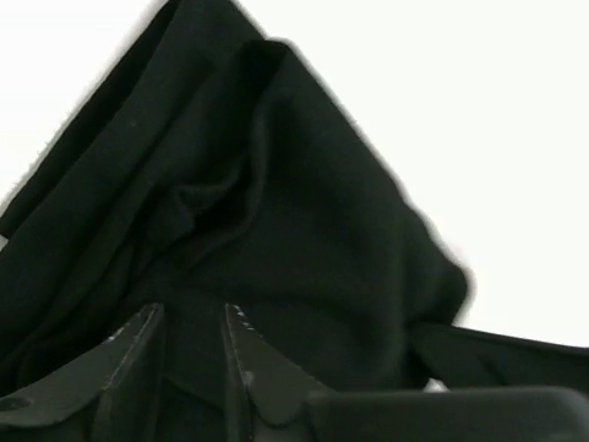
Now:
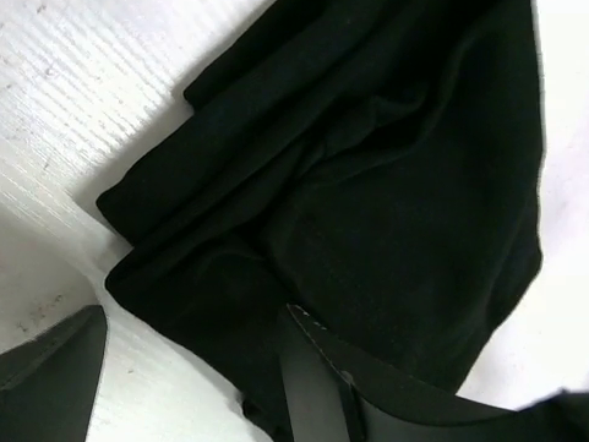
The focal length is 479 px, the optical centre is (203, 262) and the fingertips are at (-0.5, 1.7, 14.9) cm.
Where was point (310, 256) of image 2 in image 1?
[185, 348]
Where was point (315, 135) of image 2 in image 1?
[139, 235]
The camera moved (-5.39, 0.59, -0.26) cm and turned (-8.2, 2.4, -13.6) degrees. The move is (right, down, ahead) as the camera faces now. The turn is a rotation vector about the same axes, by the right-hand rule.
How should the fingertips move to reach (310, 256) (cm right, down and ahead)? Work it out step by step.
Same point in image 1: (185, 348)
Lens distortion: small
With the camera's turn undone = (185, 348) rotated by (8.2, -2.4, 13.6) degrees = (154, 270)
Disparity in x = 154 − 310 = -156 px
Pixels from centre = 154 − 203 = -49 px
Depth = (focal length × move right − pixels from centre × move ahead) ÷ disparity = (479 × (-5.39) − (-49) × (-0.26)) ÷ (-156) = (-2581.81 − 12.74) ÷ (-156) = -2594.55 ÷ (-156) = 16.6 cm
Right of the camera = (x − centre x) × depth ÷ focal length = (310 − 203) × 16.6 ÷ 479 = 3.7 cm
Down from the camera = (y − centre y) × depth ÷ focal length = (256 − 262) × 16.6 ÷ 479 = -0.2 cm
Offset = (right, down, depth) − fingertips = (3.7, -0.2, 16.6) − (-0.5, 1.7, 14.9) = (4.2, -1.9, 1.7) cm
Between the fingers? no
